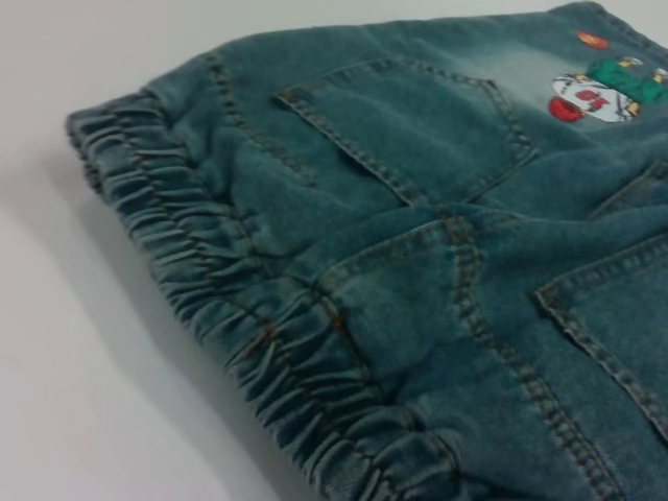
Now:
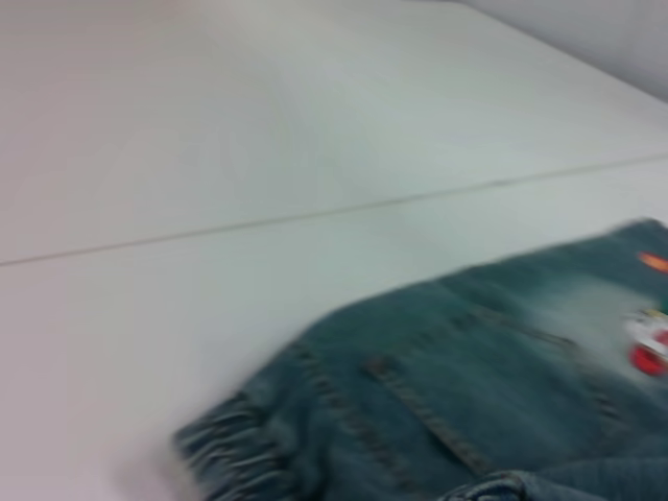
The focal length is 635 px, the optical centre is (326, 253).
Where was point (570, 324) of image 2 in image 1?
[495, 77]
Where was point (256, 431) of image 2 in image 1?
[162, 129]
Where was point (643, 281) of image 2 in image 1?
[573, 50]
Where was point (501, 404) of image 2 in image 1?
[416, 132]
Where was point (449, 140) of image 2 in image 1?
out of view
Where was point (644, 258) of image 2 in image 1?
[580, 35]
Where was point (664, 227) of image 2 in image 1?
[605, 10]
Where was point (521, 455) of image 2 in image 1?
[430, 170]
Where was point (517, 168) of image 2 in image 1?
out of view
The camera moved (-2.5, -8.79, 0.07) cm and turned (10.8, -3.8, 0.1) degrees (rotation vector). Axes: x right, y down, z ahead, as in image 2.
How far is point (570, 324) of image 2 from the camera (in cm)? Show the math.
In image 1: (495, 77)
Lens distortion: small
Without the rotation = (495, 77) rotated by (-10.8, 3.8, -0.1) degrees = (534, 198)
Disparity in y = 198 - 324 = -126 px
Pixels from centre = 198 - 253 = -55 px
Depth = (focal length * move down - pixels from centre * move ahead) / disparity = (635 * (-8.79) - (-55) * 0.07) / (-126) = (-5581.65 - (-3.85)) / (-126) = -5577.8 / (-126) = 44.3 cm
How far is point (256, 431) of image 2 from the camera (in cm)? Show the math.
In image 1: (162, 129)
Lens distortion: small
Without the rotation = (162, 129) rotated by (-10.8, 3.8, -0.1) degrees = (209, 251)
Disparity in y = 251 - 431 = -180 px
Pixels from centre = 251 - 253 = -2 px
Depth = (focal length * move down - pixels from centre * move ahead) / disparity = (635 * (-8.79) - (-2) * 0.07) / (-180) = (-5581.65 - (-0.14)) / (-180) = -5581.51 / (-180) = 31.0 cm
